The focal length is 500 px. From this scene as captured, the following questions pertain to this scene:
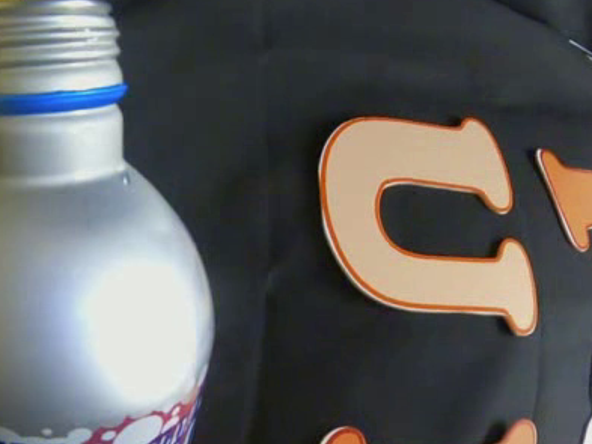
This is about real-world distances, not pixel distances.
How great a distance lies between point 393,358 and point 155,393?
0.410 m

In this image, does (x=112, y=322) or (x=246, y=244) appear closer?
(x=112, y=322)

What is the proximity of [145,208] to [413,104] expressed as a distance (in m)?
0.560

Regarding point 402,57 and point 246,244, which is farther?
point 402,57

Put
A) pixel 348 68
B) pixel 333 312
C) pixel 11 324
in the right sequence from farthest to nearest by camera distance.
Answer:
pixel 348 68
pixel 333 312
pixel 11 324

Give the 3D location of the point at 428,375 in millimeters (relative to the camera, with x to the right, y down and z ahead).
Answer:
(147, 160, 452)

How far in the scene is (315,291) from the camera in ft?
1.513

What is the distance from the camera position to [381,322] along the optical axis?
46.2 cm

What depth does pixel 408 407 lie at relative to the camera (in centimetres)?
43.5

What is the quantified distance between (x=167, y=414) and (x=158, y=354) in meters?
0.016

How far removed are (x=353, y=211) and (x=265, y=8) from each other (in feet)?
0.992

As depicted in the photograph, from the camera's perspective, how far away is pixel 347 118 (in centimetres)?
54.7

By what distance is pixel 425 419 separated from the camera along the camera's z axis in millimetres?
434

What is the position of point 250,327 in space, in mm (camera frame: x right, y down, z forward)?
(-38, 108, 435)

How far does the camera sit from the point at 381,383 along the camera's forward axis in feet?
1.440

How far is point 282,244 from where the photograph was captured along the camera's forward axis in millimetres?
472

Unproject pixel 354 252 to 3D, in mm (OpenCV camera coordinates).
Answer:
(61, 32, 485)

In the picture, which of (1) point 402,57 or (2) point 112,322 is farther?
(1) point 402,57

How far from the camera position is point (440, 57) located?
0.625 metres

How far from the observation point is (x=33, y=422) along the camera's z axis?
6.2 centimetres

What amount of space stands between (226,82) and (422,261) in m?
0.296

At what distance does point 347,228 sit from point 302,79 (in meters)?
0.199

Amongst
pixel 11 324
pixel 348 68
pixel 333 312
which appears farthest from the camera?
pixel 348 68
